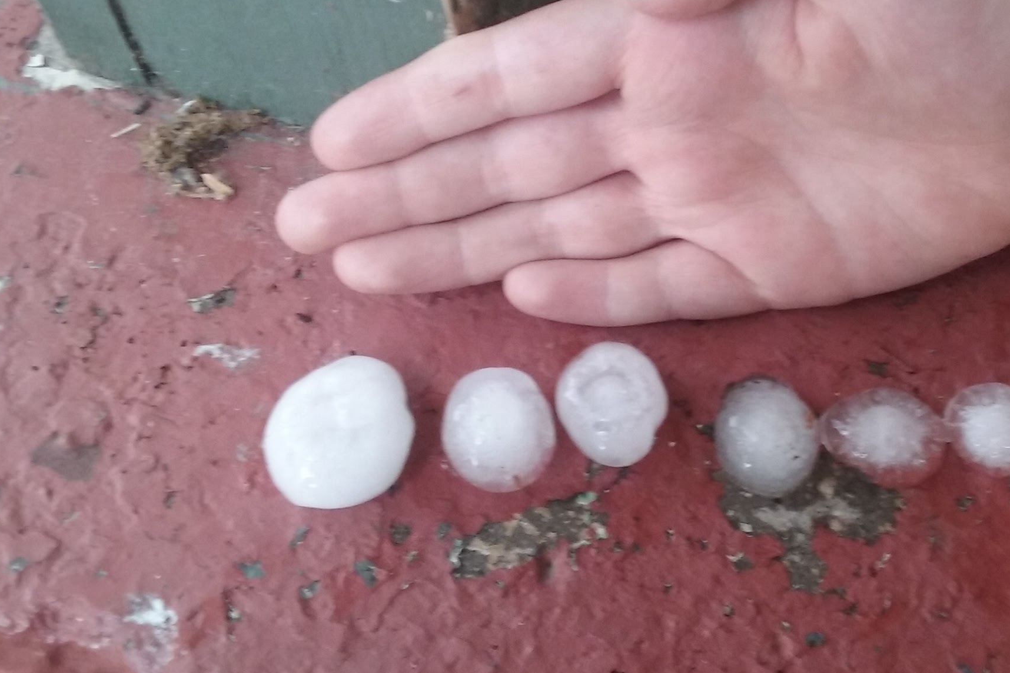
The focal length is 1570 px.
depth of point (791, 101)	34.5 centimetres
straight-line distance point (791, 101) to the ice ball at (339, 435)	12.0 centimetres
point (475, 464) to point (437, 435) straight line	1.6 centimetres
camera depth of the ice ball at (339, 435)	32.8 centimetres
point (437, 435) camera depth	34.5 centimetres
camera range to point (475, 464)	33.4 centimetres
